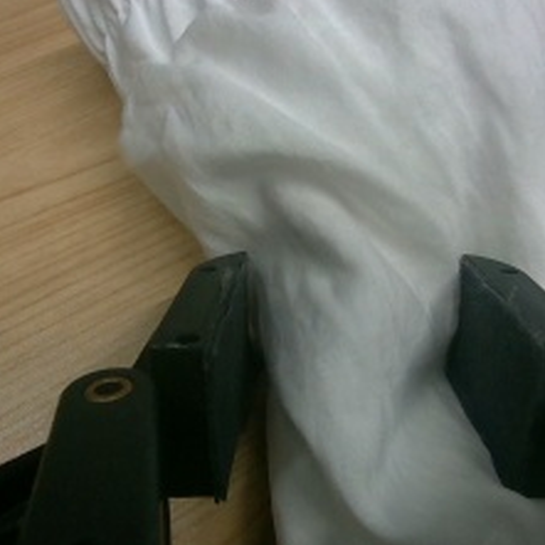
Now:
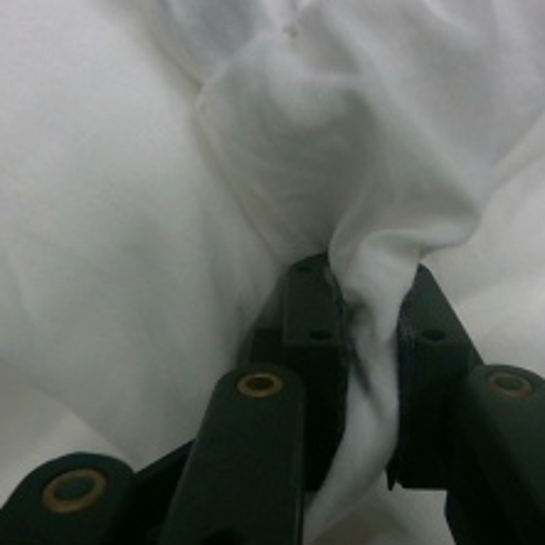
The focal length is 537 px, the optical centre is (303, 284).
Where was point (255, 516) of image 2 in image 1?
on the gripper
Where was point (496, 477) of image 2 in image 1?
on the gripper
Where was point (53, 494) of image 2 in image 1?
on the gripper
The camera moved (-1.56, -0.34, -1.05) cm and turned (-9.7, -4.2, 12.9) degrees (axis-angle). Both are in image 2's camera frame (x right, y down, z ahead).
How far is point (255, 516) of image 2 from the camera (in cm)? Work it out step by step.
Match in image 1: it moves with the camera, so can't triangulate
Estimated depth ≈ 5.3 cm
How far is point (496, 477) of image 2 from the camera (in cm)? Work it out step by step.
Match in image 1: it moves with the camera, so can't triangulate
Estimated depth ≈ 6.0 cm
